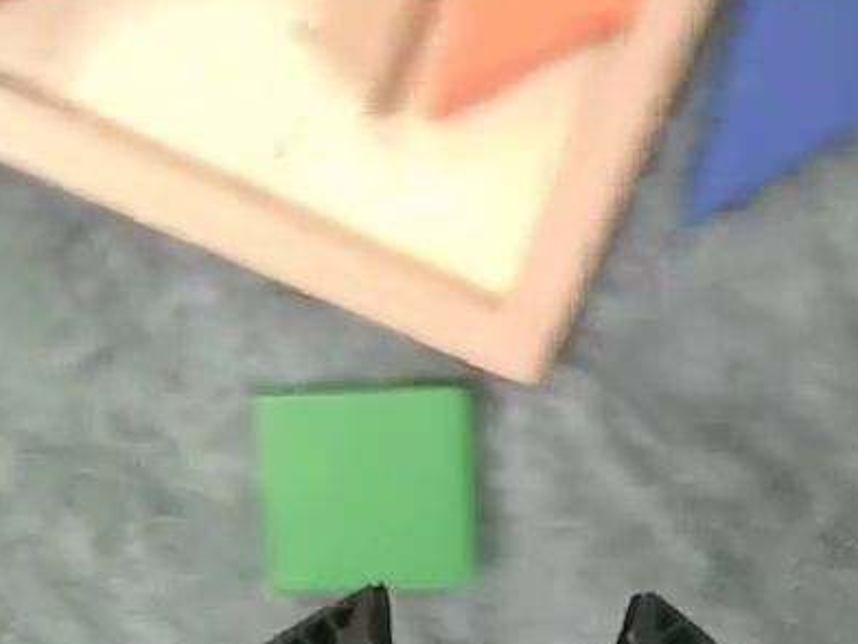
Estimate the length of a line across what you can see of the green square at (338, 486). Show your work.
True size ≈ 4.0 cm
Opposite edges: (257, 488), (482, 483)
Apparent size = sqrt((482 - 257)^2 + (488 - 483)^2) = 225 px
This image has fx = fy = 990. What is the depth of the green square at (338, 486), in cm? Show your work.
Depth = focal length * true size / apparent size = 990 * 4.0 / 225 = 17.6 cm
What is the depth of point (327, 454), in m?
0.17
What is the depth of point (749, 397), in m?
0.18
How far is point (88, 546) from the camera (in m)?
0.18
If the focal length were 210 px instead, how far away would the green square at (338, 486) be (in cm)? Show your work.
Depth = focal length * true size / apparent size = 210 * 4.0 / 225 = 3.7 cm
